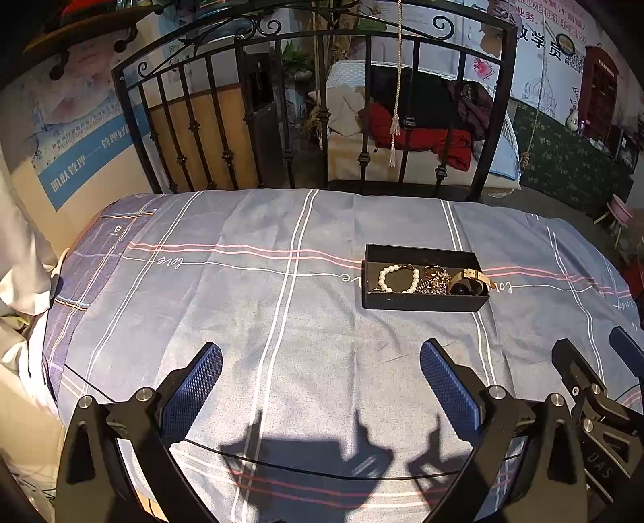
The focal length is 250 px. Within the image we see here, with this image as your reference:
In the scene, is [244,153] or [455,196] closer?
[244,153]

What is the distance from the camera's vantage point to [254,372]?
11.30 inches

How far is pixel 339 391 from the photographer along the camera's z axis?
0.28m

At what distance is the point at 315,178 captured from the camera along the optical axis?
1.51m

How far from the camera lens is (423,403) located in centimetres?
25.5

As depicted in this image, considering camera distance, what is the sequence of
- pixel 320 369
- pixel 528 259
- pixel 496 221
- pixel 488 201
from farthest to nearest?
pixel 488 201 > pixel 496 221 > pixel 528 259 > pixel 320 369

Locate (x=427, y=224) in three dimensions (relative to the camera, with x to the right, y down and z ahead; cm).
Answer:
(21.7, -9.5, 46.6)

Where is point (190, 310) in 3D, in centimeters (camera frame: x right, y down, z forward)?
(-20.8, 6.2, 34.9)

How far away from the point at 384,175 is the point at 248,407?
1.11 m

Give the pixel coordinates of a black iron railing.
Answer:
(285, 123)

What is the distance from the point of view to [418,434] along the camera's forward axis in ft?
0.75

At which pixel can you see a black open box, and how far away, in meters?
[419, 303], 0.336 meters

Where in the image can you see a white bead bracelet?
[397, 279]

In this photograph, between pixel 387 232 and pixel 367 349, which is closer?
pixel 367 349

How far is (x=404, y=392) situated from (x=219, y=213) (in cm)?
49.1

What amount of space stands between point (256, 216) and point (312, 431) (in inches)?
15.98

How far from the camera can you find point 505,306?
0.33 m

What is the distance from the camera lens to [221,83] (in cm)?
55.1

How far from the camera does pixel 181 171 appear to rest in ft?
2.67

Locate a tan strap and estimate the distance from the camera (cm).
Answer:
(471,275), 31.9 cm

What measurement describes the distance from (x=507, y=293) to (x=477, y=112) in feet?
3.90
